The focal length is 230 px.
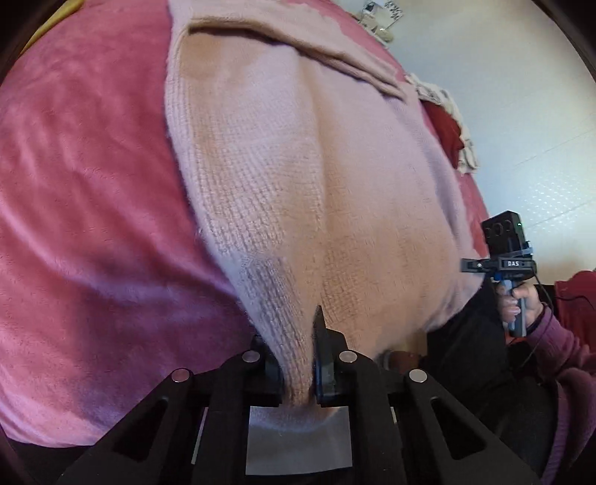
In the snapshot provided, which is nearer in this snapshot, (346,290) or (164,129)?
(164,129)

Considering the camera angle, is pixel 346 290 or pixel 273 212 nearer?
pixel 273 212

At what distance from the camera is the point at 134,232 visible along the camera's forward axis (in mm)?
81

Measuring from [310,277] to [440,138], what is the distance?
621 millimetres

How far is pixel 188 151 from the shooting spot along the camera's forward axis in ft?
0.31

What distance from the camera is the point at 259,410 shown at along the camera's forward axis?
0.272ft

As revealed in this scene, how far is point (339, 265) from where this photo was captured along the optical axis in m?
0.14

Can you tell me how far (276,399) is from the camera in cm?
6.4

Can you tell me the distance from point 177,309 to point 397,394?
0.327 feet

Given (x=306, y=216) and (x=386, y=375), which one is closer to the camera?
(x=386, y=375)

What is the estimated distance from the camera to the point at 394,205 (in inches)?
7.25

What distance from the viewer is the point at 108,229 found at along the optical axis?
0.07 m

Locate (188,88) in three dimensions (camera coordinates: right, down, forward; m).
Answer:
(-0.064, -0.098, 0.099)

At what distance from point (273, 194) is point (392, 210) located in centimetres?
12.1

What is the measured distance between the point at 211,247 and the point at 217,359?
0.06 meters

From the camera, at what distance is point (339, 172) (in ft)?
0.52

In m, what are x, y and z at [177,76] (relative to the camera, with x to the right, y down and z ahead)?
(-0.072, -0.107, 0.093)

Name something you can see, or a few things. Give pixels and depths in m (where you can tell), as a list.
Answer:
- deep pink fleece blanket [85, 179]
- pale pink knitted sweater [298, 168]: 0.117 m
- sleeve [298, 41]
